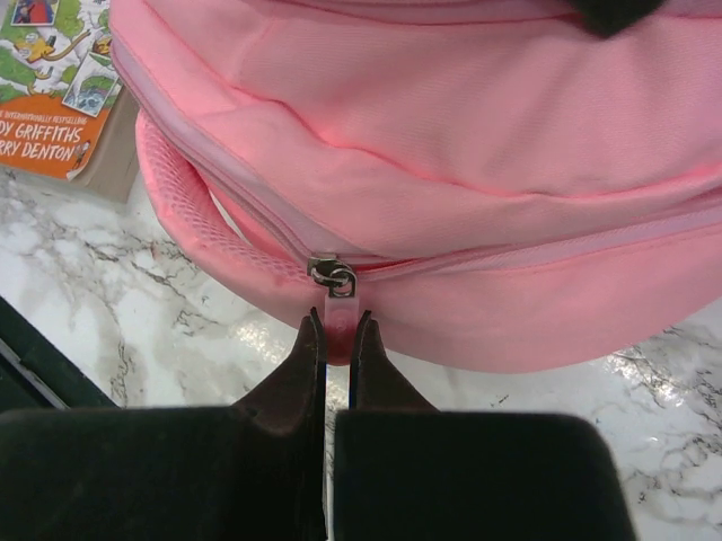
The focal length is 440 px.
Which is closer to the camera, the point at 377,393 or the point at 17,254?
the point at 377,393

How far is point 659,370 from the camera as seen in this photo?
210 mm

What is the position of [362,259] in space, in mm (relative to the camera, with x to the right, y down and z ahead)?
(0, -4, 125)

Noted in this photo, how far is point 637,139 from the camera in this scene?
9.4 centimetres

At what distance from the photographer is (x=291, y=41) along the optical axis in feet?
0.366

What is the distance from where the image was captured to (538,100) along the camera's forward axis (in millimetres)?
97

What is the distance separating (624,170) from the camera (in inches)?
3.79

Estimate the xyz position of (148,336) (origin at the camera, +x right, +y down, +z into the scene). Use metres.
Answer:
(-0.134, 0.040, 0.274)

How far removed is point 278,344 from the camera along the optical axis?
0.254 meters

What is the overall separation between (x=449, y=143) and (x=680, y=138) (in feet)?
0.160

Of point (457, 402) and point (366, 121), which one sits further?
point (457, 402)

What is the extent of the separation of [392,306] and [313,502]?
0.269 feet

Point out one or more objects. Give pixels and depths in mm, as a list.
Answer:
- metal slider (335, 274): 124 mm

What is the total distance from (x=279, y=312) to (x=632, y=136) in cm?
10.8

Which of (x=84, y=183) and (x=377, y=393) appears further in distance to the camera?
(x=84, y=183)

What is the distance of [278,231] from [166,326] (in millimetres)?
182

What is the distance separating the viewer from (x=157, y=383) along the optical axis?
268mm

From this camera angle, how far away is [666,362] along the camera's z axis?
210 millimetres
